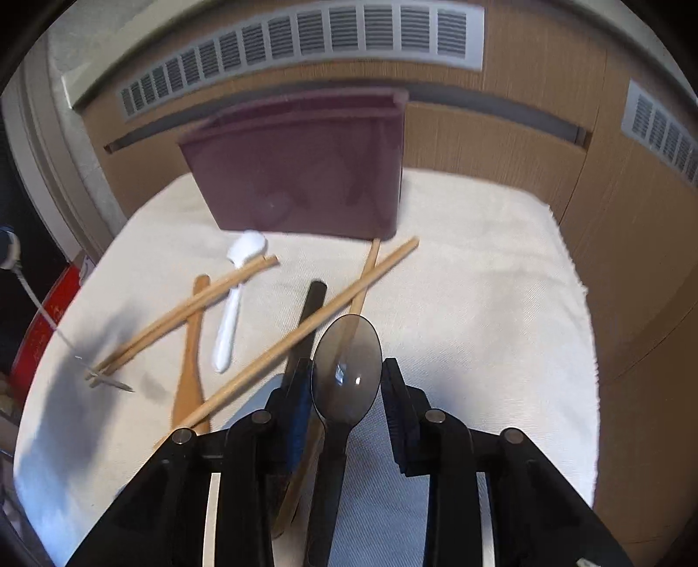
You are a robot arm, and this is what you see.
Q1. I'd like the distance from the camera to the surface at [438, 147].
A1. 270 millimetres

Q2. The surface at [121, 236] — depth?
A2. 280 millimetres

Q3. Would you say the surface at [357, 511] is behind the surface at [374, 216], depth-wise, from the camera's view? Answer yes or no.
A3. No

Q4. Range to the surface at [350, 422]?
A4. 103 millimetres

